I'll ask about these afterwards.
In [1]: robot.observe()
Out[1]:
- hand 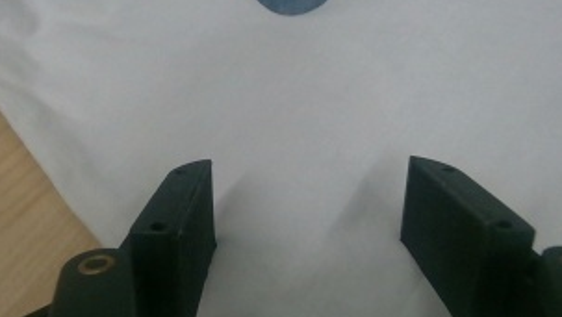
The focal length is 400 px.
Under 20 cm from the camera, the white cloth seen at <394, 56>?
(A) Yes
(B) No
A
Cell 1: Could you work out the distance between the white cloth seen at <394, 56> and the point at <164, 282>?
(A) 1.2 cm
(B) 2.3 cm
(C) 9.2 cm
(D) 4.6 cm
C
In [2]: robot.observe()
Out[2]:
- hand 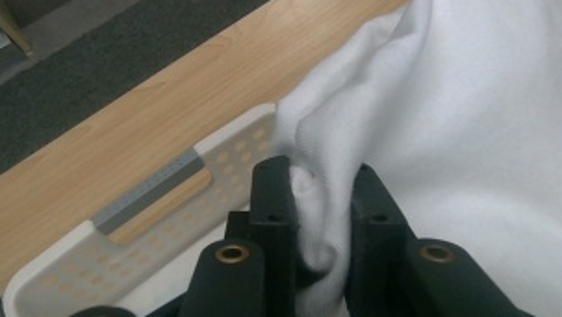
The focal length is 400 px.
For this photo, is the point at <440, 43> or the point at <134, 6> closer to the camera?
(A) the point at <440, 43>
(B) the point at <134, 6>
A
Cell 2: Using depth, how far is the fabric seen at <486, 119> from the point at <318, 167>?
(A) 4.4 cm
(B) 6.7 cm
A
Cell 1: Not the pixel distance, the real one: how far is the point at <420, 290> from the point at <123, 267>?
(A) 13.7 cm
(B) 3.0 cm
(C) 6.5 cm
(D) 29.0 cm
C
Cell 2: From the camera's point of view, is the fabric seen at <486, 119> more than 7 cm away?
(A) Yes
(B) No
A
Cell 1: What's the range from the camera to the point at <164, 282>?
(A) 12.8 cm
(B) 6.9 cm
B
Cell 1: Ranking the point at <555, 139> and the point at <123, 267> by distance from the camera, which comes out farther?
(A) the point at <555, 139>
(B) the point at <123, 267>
A
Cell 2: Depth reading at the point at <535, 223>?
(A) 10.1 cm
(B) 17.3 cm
A
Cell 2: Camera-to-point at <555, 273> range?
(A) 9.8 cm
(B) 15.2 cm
A
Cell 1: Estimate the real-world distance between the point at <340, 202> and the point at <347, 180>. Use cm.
0.6 cm
